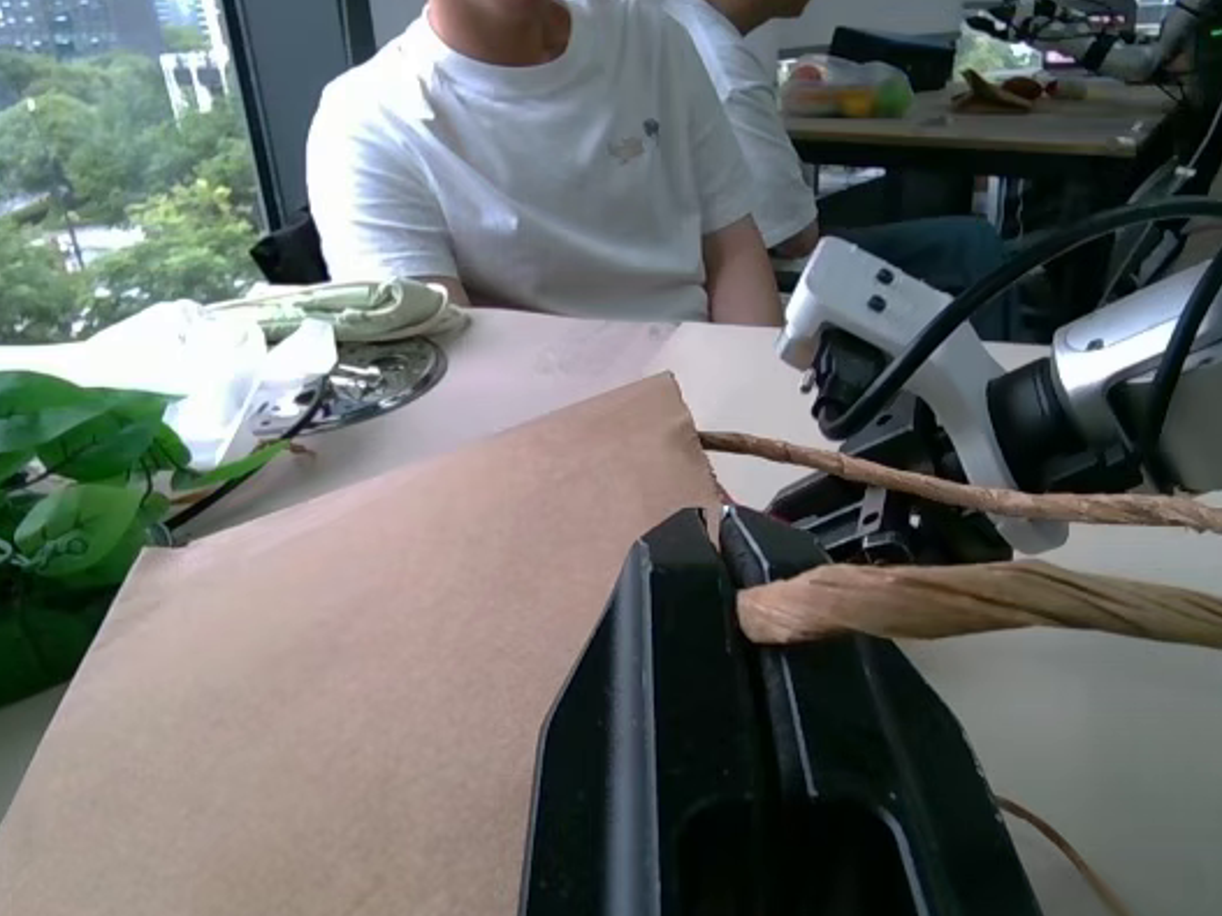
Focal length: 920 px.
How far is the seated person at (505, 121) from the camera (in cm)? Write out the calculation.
Real size: about 40.2 cm
Edges: (315, 112), (734, 133)
Size in pixels = sqrt((734 - 315)^2 + (133 - 112)^2) = 420 px
Depth = focal length * real size / size in pixels = 920 * 40.2 / 420 = 88.1 cm
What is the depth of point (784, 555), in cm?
7.7
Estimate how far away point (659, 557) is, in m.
0.07
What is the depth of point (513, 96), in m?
0.85
